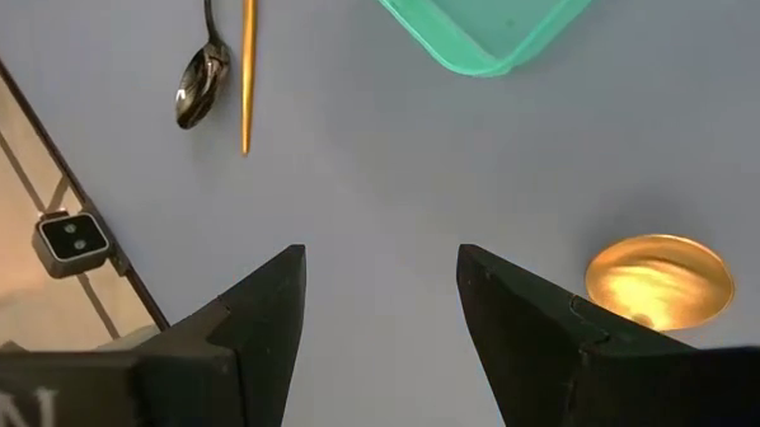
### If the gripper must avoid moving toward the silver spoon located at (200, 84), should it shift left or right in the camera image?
Right

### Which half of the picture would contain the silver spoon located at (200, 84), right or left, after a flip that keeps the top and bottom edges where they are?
Right

